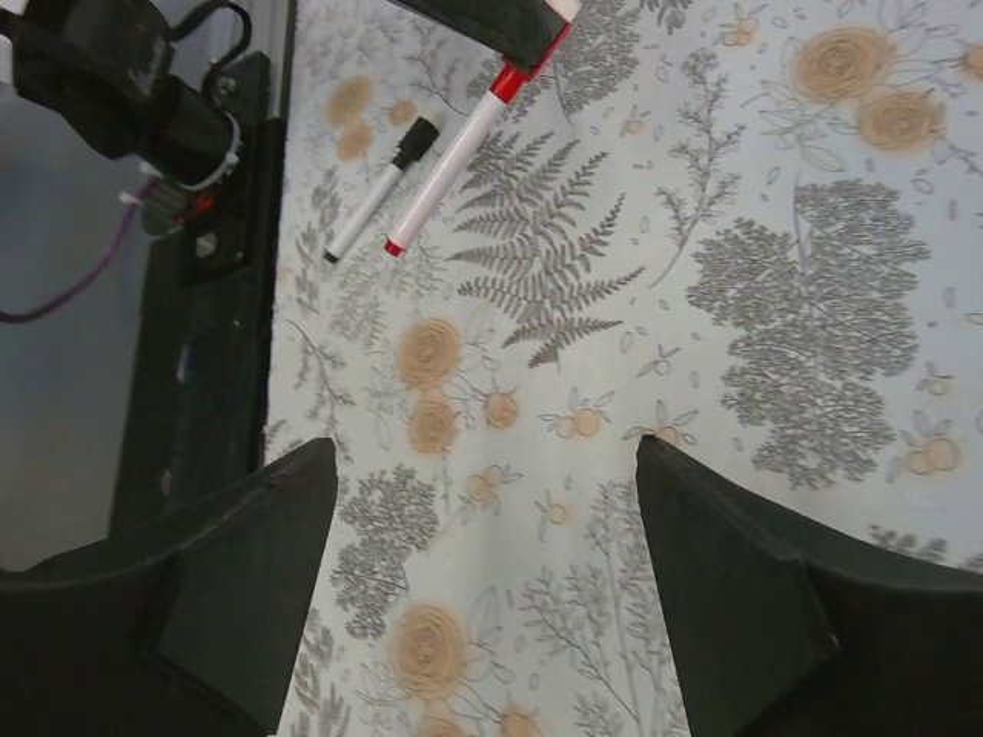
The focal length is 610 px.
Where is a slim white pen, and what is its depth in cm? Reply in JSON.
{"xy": [421, 137], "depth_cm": 36.2}
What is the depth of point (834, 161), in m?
0.26
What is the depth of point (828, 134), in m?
0.26
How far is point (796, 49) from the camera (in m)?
0.28
